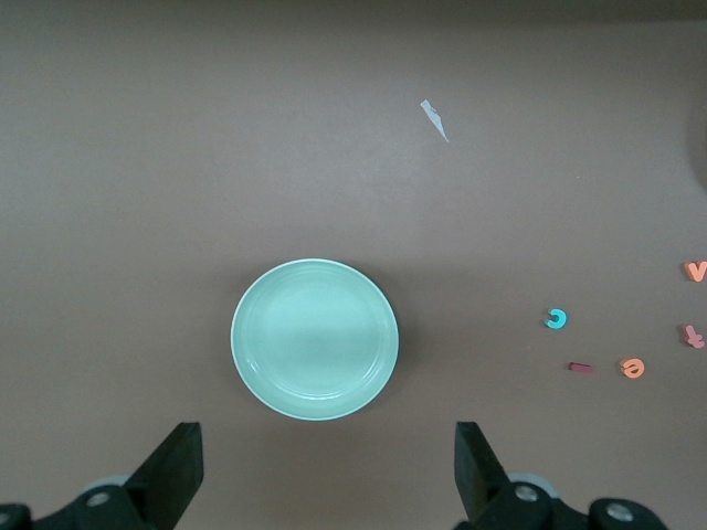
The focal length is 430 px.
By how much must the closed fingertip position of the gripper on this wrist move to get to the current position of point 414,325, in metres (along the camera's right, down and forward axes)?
(0.081, 0.006, 0.362)

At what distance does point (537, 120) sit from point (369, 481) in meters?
0.492

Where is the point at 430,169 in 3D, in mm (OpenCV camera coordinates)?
(86, -117, 500)

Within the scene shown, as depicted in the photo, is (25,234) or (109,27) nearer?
(109,27)

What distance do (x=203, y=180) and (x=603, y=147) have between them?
47.0cm

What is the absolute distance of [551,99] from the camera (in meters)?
0.488

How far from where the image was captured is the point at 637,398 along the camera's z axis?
1.761ft

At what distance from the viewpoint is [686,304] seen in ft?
1.705

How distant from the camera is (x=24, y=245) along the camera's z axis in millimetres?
515

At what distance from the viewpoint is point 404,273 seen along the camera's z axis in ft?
1.698

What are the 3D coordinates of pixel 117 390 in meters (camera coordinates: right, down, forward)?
(-0.304, 0.153, 0.540)

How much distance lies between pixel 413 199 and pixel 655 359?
0.364 metres

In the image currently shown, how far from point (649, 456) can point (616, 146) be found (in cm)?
39.6

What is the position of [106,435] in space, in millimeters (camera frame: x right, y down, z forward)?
(-324, 215, 549)

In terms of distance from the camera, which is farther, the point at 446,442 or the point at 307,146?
the point at 446,442

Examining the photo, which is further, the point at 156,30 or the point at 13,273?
the point at 13,273

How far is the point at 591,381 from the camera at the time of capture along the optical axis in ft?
1.753

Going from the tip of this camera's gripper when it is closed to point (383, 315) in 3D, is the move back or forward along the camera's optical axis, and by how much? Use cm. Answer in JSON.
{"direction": "forward", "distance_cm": 34.4}

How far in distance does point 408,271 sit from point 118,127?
379 mm

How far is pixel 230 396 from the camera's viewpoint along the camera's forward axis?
54.0 cm

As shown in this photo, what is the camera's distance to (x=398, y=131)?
0.495 m

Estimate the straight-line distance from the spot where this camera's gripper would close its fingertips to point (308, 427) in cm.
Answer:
40.9

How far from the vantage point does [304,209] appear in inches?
19.98

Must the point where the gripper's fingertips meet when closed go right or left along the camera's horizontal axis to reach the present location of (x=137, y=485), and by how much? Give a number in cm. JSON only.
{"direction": "left", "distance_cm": 4.8}

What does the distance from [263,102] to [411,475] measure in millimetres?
498
